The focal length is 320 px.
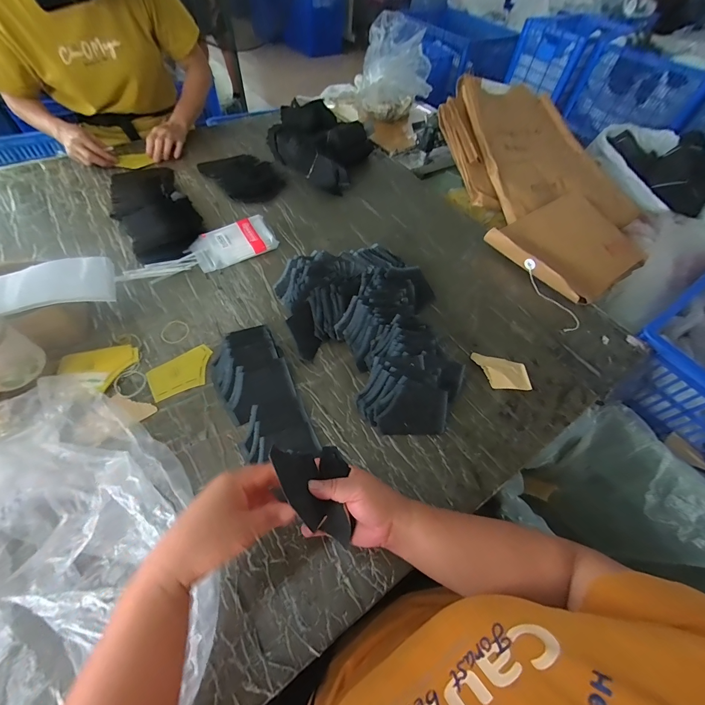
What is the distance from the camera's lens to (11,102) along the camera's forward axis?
804 mm

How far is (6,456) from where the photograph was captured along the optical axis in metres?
0.35

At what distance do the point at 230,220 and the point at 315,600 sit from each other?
75.9cm

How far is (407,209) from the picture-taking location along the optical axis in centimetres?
81.5

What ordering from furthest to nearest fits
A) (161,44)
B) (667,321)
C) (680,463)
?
(161,44) → (667,321) → (680,463)

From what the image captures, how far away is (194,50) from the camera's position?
0.85m

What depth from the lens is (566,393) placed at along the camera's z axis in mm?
547

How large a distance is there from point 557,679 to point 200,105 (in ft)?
4.25

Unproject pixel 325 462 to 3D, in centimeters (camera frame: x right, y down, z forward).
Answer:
(-3.0, 12.5, 36.4)

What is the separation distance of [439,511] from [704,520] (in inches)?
22.06

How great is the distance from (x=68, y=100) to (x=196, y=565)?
1.16m

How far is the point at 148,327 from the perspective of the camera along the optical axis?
0.58 meters

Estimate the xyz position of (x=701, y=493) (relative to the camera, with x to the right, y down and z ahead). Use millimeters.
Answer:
(607, 244, 560)

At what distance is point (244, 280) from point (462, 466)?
53.2 cm

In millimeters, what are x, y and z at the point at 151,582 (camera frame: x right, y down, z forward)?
(-155, 178, 249)

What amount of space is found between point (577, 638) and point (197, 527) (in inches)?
11.70

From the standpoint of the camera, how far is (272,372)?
526 mm

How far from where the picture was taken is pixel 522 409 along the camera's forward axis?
527 millimetres

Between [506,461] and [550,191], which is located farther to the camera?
[550,191]

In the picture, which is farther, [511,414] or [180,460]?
[511,414]

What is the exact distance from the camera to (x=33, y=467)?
36.7 cm

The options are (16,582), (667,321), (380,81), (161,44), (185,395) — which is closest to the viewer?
(16,582)
